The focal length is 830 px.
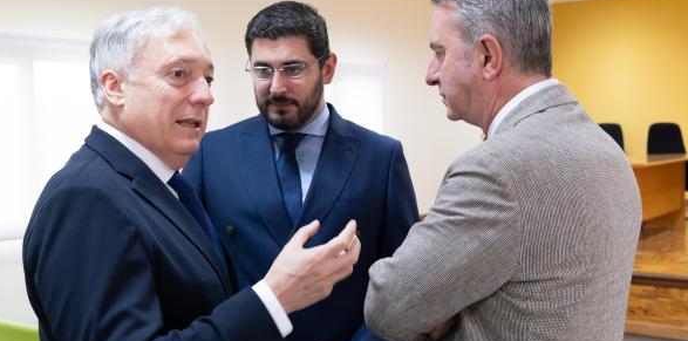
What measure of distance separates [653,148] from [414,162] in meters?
2.90

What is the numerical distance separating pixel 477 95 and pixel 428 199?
8592mm

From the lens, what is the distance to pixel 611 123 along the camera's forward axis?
10918 millimetres

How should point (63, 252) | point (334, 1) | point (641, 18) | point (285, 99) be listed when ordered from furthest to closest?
point (641, 18)
point (334, 1)
point (285, 99)
point (63, 252)

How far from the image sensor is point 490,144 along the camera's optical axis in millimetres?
1253

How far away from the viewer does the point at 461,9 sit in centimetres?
137

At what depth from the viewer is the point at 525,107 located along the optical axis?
1328 mm

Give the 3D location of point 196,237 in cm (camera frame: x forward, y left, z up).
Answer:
(137, 24, -11)

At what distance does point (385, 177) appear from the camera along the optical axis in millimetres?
2007

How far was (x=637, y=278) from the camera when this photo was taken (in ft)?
19.6

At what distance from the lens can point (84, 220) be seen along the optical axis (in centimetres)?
123

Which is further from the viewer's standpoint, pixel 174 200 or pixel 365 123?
pixel 365 123

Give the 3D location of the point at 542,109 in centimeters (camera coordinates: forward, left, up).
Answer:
(132, -32, 10)

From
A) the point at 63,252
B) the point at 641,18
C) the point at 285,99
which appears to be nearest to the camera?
the point at 63,252

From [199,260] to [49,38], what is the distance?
493 cm

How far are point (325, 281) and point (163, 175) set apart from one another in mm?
345

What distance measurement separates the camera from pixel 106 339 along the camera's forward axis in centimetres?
117

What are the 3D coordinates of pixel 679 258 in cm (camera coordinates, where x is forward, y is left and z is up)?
(668, -274, -72)

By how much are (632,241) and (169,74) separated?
32.1 inches

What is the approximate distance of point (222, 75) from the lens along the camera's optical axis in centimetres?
724

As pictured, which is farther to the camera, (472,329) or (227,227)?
(227,227)

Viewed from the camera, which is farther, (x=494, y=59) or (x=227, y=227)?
(x=227, y=227)

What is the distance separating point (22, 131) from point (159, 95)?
15.1 feet
